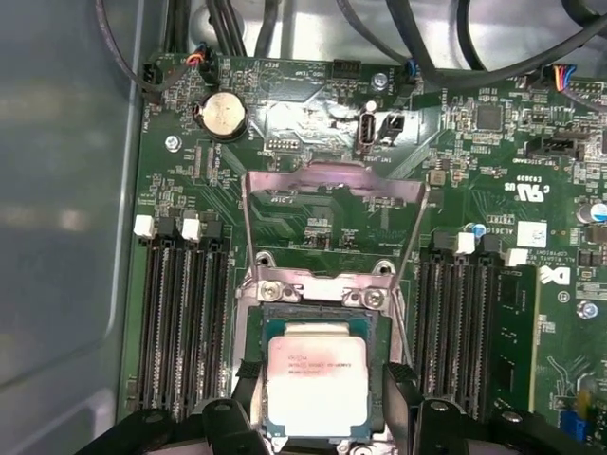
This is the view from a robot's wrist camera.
Out of the spot at pixel (88, 281) and the spot at pixel (197, 291), closest to the camera is the spot at pixel (88, 281).
Along the camera's viewing axis, the spot at pixel (19, 378) is 11.6 cm out.
The photo places the spot at pixel (334, 118) at a depth of 17.6 cm.
The spot at pixel (334, 118) and the spot at pixel (19, 378) sit about 15.5 cm from each other.
The 3D distance between the spot at pixel (147, 172) and the spot at pixel (380, 429) comes to 16.0 cm.
